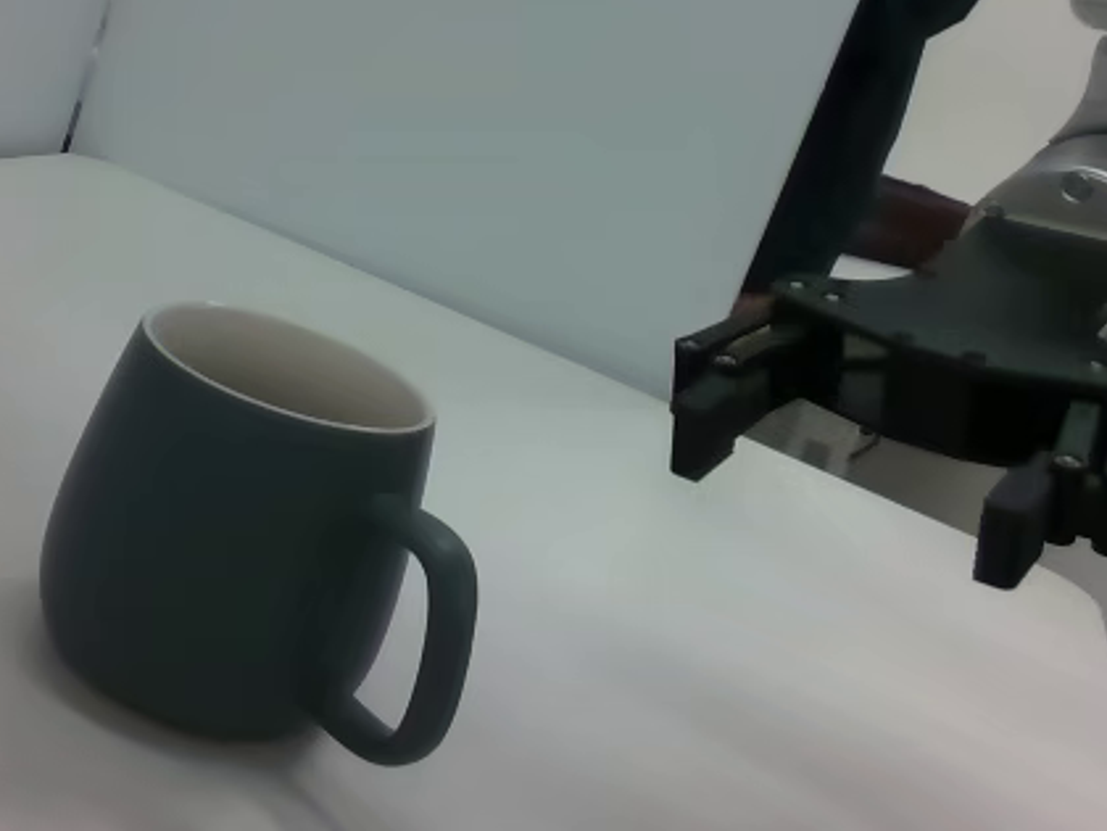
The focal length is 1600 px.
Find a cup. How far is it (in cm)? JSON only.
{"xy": [238, 528], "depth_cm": 38.5}
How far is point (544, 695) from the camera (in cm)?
48.4
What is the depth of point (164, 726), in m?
0.40
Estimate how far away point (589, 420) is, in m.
0.78
